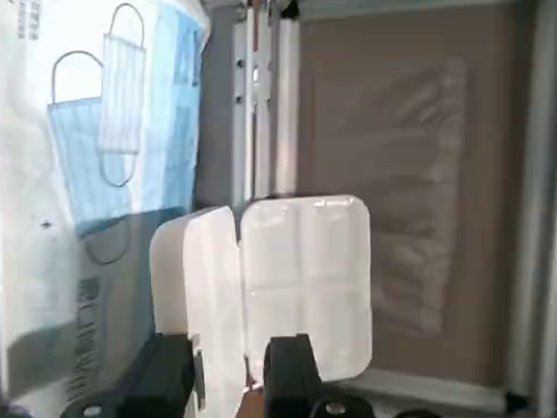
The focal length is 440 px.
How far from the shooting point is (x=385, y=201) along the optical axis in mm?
263

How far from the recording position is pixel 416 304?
263 millimetres

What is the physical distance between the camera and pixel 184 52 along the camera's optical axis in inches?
8.54

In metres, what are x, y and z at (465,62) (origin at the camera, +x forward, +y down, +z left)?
(0.247, -0.081, -0.103)

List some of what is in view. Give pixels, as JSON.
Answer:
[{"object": "clear bag", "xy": [413, 192]}, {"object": "medicine box", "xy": [289, 282]}]

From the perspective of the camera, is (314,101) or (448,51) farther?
(314,101)

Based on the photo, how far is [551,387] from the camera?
226 millimetres

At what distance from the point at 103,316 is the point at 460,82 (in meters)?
0.224

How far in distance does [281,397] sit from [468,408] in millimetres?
193

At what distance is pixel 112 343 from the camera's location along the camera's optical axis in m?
0.206

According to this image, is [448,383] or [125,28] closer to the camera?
[125,28]

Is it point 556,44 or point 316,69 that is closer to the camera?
point 556,44

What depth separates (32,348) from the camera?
16.5cm

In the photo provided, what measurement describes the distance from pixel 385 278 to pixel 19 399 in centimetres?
19.8

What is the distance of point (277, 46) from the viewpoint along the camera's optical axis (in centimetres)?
26.9

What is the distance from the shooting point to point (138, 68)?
0.626 ft

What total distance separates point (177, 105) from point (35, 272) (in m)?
0.103

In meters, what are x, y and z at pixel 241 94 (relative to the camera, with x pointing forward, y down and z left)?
(0.252, -0.066, 0.021)
